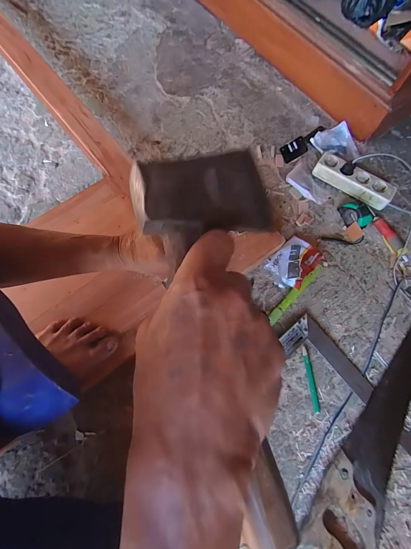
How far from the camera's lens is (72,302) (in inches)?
18.86

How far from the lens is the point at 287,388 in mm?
541

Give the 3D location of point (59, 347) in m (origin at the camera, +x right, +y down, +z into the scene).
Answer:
(-0.239, 0.119, 0.428)

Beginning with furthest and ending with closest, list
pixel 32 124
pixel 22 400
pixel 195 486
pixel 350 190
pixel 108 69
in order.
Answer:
pixel 108 69
pixel 32 124
pixel 350 190
pixel 22 400
pixel 195 486

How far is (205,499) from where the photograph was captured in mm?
118

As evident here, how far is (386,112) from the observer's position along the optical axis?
0.668 meters

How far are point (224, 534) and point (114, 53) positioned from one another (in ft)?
3.719

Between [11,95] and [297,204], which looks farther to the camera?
[11,95]

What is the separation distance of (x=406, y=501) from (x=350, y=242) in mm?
532

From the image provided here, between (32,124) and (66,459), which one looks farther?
(32,124)

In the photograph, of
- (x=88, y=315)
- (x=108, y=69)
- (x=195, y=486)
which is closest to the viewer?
(x=195, y=486)

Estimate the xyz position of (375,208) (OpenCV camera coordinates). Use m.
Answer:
(0.429, -0.167, 0.661)

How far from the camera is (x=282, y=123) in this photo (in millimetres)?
767

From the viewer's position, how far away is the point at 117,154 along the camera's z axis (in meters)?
0.590

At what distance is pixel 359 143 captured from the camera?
0.752m

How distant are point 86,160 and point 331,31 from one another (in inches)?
30.08

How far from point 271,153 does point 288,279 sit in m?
0.376

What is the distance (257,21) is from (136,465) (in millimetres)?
1155

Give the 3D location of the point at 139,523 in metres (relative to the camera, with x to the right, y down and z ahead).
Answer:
(-0.029, 0.110, 0.116)

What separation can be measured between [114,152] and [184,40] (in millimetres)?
588

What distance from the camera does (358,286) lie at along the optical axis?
61.4cm

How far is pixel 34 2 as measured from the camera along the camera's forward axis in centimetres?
88.6

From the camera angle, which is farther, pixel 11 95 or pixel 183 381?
pixel 11 95
